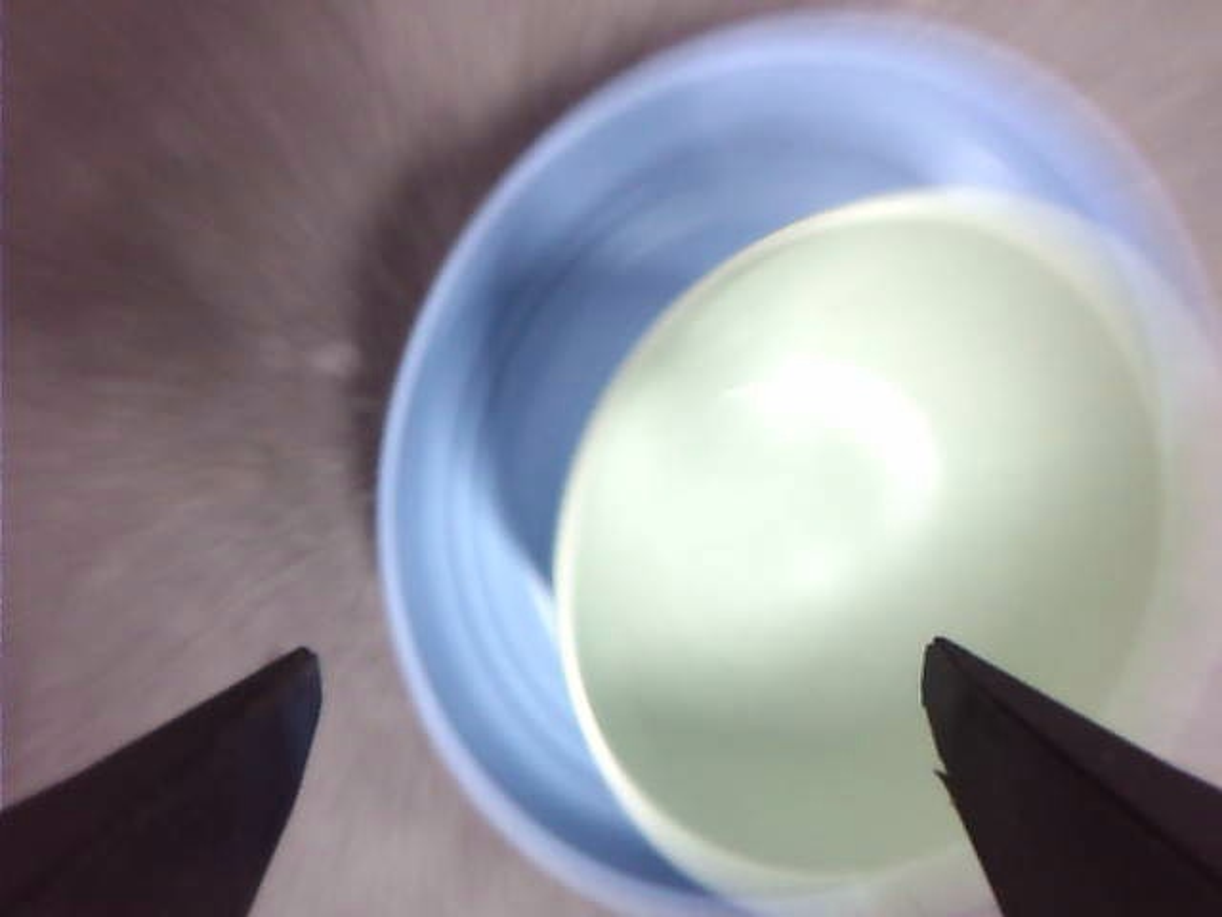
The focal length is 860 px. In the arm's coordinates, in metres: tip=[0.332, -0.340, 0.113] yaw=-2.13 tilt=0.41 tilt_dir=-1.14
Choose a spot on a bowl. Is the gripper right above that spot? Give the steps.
Bowl: at (860, 537)
Spot straight below the gripper: (580, 611)
Error right in the picture ~ 0.081 m
Error up in the picture ~ 0.006 m
Picture right, in the arm's axes = (cos(yaw), sin(yaw)) = (cos(-2.13), sin(-2.13)) = (-0.531, -0.848)
Picture up, in the arm's axes = (-sin(yaw), cos(yaw)) = (0.848, -0.531)
Move = error right * picture right + error up * picture up = 0.081 * (-0.531, -0.848) + 0.006 * (0.848, -0.531) = (-0.038, -0.072) m
Target = tip + move = (0.332, -0.340) + (-0.038, -0.072) = (0.294, -0.412) m
Length of the move = sqrt((-0.038)**2 + (-0.072)**2) = 0.081 m
Lined up (within 0.02 m)? 0.081 >= 0.02, so no
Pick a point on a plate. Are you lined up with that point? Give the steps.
Plate: at (461, 497)
Spot straight below the gripper: (580, 611)
Error right in the picture ~ -0.021 m
Error up in the picture ~ 0.020 m
Picture right, in the arm's axes = (cos(yaw), sin(yaw)) = (cos(-2.13), sin(-2.13)) = (-0.531, -0.848)
Picture up, in the arm's axes = (-sin(yaw), cos(yaw)) = (0.848, -0.531)
Move = error right * picture right + error up * picture up = -0.021 * (-0.531, -0.848) + 0.020 * (0.848, -0.531) = (0.028, 0.007) m
Target = tip + move = (0.332, -0.340) + (0.028, 0.007) = (0.360, -0.333) m
Length of the move = sqrt(0.028**2 + 0.007**2) = 0.029 m
Lined up (within 0.02 m)? 0.029 >= 0.02, so no
